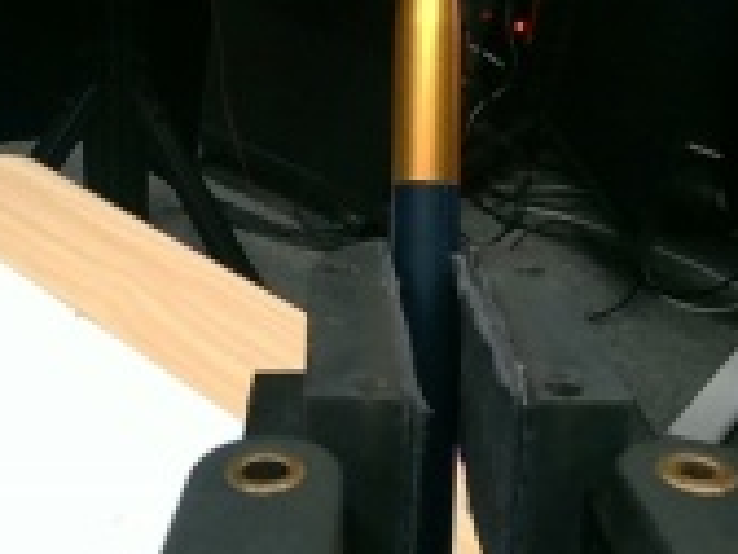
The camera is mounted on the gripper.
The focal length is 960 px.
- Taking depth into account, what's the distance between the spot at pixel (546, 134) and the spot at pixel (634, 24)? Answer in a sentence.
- The spot at pixel (634, 24) lies at a distance from the spot at pixel (546, 134) of about 1.0 feet.
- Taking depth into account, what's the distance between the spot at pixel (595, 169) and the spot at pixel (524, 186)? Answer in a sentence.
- The spot at pixel (524, 186) lies at a distance from the spot at pixel (595, 169) of about 0.5 feet.
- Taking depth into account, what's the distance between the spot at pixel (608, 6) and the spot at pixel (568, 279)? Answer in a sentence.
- The spot at pixel (568, 279) lies at a distance from the spot at pixel (608, 6) of about 1.7 feet.
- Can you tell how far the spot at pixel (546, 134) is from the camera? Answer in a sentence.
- In camera coordinates, the spot at pixel (546, 134) has a depth of 6.6 feet.
